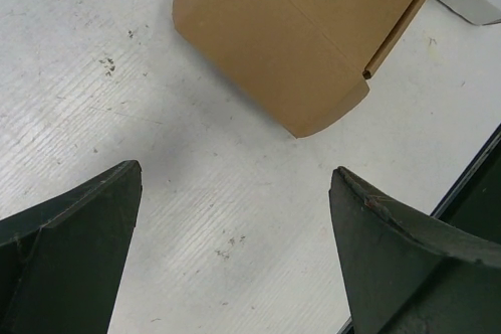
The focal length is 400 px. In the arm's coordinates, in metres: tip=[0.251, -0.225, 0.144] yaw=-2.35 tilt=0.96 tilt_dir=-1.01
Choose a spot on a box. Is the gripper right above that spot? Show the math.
Box: pixel (299, 10)
Where the gripper would land: (183, 159)
Error right in the picture ≈ 0.058 m
Error up in the picture ≈ 0.091 m
Picture right, in the arm's axes = (cos(yaw), sin(yaw)) = (cos(-2.35), sin(-2.35)) = (-0.703, -0.711)
Picture up, in the arm's axes = (-sin(yaw), cos(yaw)) = (0.711, -0.703)
Move = error right × picture right + error up × picture up = 0.058 × (-0.703, -0.711) + 0.091 × (0.711, -0.703) = (0.024, -0.105) m
Goal = tip + move = (0.251, -0.225) + (0.024, -0.105) = (0.275, -0.330) m
Distance to move = √(0.024² + (-0.105)²) = 0.108 m
Lined up (within 0.02 m)? 0.108 ≥ 0.02, so no
